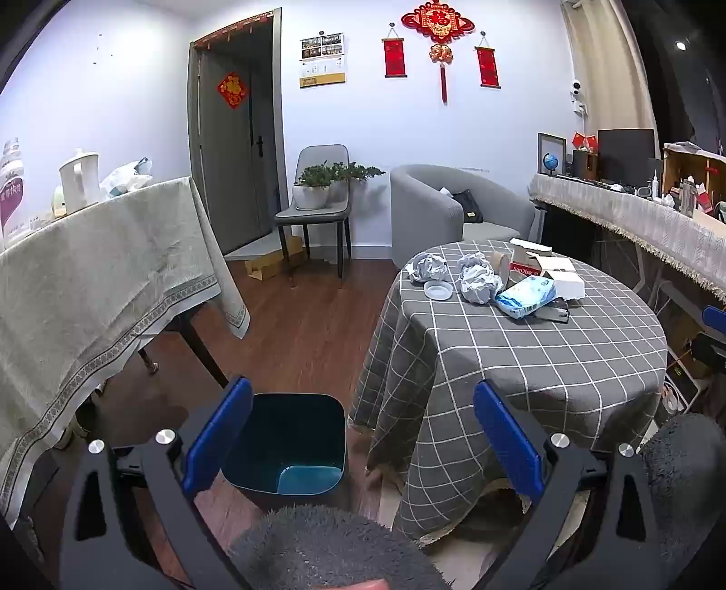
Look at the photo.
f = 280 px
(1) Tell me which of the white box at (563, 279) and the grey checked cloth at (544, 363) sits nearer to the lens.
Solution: The grey checked cloth
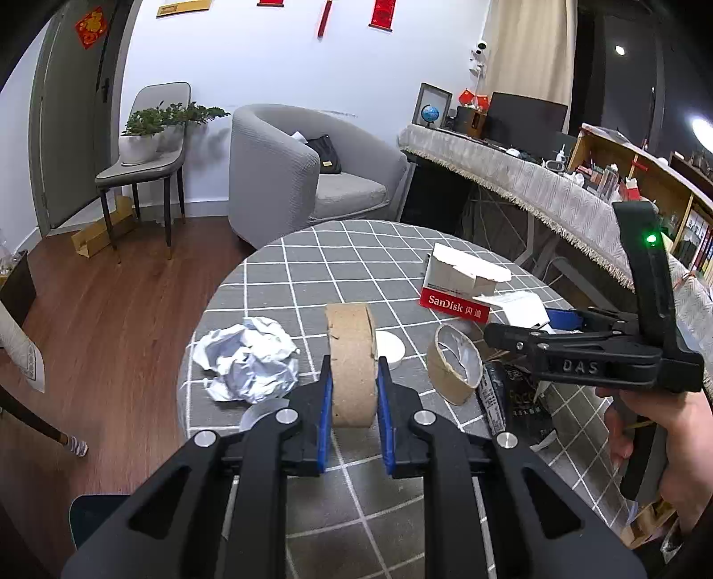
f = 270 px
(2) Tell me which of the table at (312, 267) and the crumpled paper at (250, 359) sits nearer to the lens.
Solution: The crumpled paper
